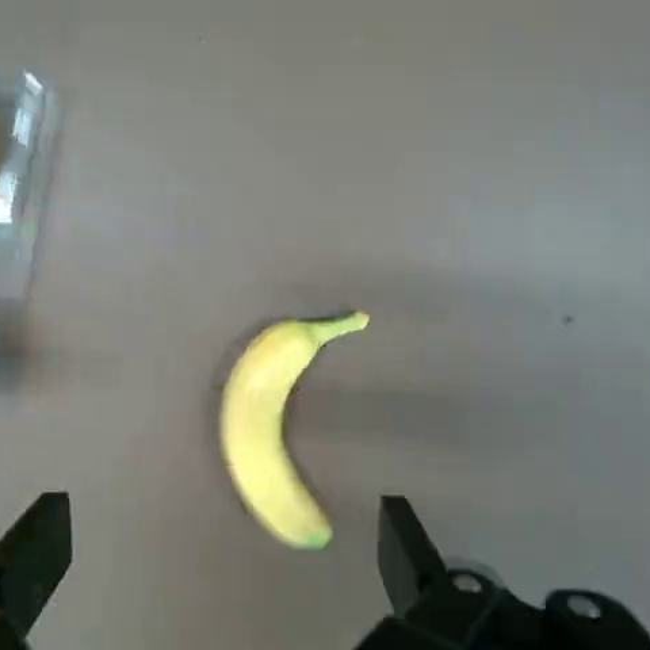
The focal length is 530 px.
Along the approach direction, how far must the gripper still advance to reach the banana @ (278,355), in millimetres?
191mm

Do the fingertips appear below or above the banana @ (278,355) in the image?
Below

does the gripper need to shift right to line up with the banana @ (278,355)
Yes

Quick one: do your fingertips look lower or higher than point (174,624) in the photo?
Higher

